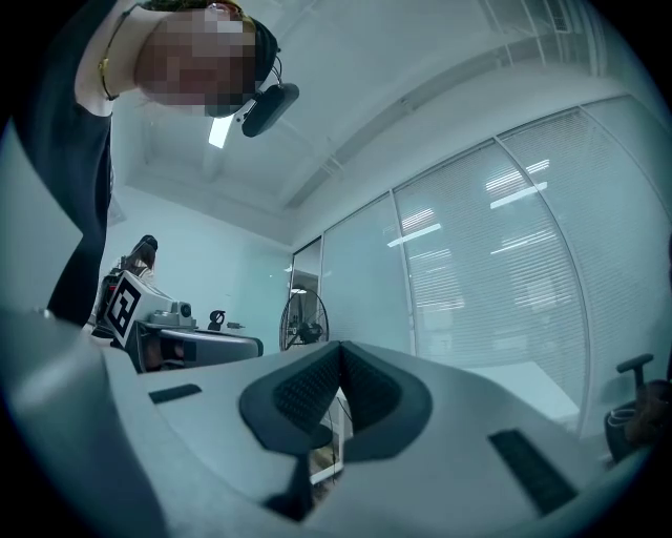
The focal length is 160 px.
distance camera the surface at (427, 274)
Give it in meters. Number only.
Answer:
1.05
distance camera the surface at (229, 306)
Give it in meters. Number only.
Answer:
1.95
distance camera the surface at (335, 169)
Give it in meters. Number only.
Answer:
2.31
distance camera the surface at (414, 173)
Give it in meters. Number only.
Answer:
1.28
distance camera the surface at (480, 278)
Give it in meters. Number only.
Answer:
0.78
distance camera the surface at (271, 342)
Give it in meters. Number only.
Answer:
2.16
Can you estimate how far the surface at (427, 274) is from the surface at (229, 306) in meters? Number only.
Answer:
2.42
